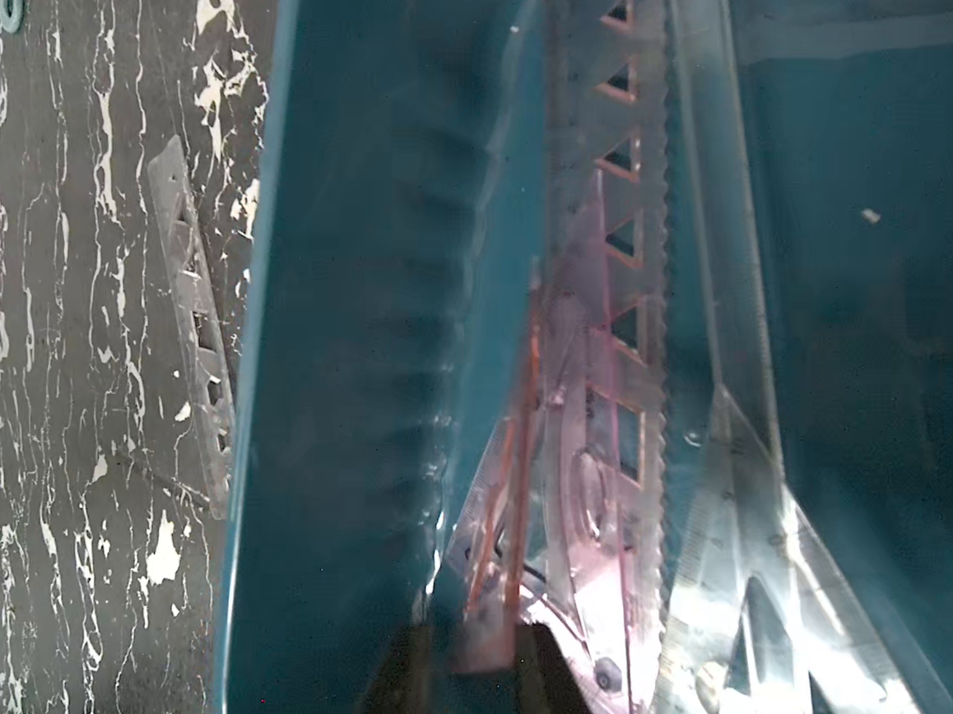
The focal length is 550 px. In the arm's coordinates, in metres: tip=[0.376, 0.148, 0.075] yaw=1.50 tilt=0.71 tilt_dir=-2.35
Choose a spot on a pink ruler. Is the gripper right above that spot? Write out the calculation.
Pink ruler: pixel (509, 521)
Spot straight below the gripper: (596, 545)
Offset right in the picture ≈ -0.025 m
Offset up in the picture ≈ 0.001 m
Picture right, in the arm's axes = (cos(yaw), sin(yaw)) = (cos(1.50), sin(1.50)) = (0.071, 0.997)
Picture up, in the arm's axes = (-sin(yaw), cos(yaw)) = (-0.997, 0.071)
Move = offset right × picture right + offset up × picture up = -0.025 × (0.071, 0.997) + 0.001 × (-0.997, 0.071) = (-0.003, -0.025) m
New position = tip + move = (0.376, 0.148) + (-0.003, -0.025) = (0.373, 0.123) m
Distance to move = √((-0.003)² + (-0.025)²) = 0.025 m
Lined up (within 0.02 m)? 0.025 ≥ 0.02, so no
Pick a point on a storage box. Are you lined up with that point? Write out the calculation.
Storage box: pixel (355, 178)
Spot straight below the gripper: (596, 545)
Offset right in the picture ≈ -0.041 m
Offset up in the picture ≈ 0.082 m
Picture right, in the arm's axes = (cos(yaw), sin(yaw)) = (cos(1.50), sin(1.50)) = (0.071, 0.997)
Picture up, in the arm's axes = (-sin(yaw), cos(yaw)) = (-0.997, 0.071)
Move = offset right × picture right + offset up × picture up = -0.041 × (0.071, 0.997) + 0.082 × (-0.997, 0.071) = (-0.085, -0.035) m
New position = tip + move = (0.376, 0.148) + (-0.085, -0.035) = (0.291, 0.113) m
Distance to move = √((-0.085)² + (-0.035)²) = 0.092 m
Lined up (within 0.02 m)? 0.092 ≥ 0.02, so no
